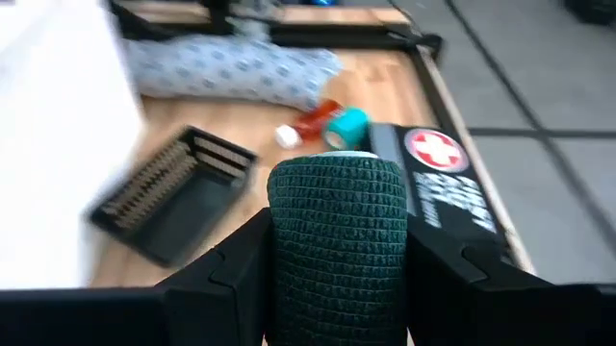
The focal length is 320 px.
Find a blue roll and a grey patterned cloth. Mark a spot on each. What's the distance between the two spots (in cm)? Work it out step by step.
Blue roll: at (347, 128), depth ≈ 40.9 cm
Grey patterned cloth: at (195, 65), depth ≈ 45.6 cm
Difference across the image ≈ 23.6 cm
Depth difference = 45.6 - 40.9 = 4.7 cm
Distance = sqrt(difference across the image^2 + depth difference^2) = sqrt(23.6^2 + 4.7^2) = 24.1 cm
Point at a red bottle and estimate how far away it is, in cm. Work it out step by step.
Pixel: (304, 131)
Opposite edges: (304, 114), (318, 139)
Span in pixels = sqrt((318 - 304)^2 + (139 - 114)^2) = 29 px
Real span ≈ 4.1 cm
Distance = focal length * real span / span in pixels = 320 * 4.1 / 29 = 45.2 cm
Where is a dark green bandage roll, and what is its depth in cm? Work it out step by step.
Pixel: (337, 195)
Opposite edges: (274, 251), (404, 251)
Span in pixels = 404 - 274 = 130 px
Real span ≈ 3.5 cm
Distance = focal length * real span / span in pixels = 320 * 3.5 / 130 = 8.6 cm
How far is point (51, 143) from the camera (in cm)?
28.6
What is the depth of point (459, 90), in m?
1.970
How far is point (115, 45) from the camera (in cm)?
37.5
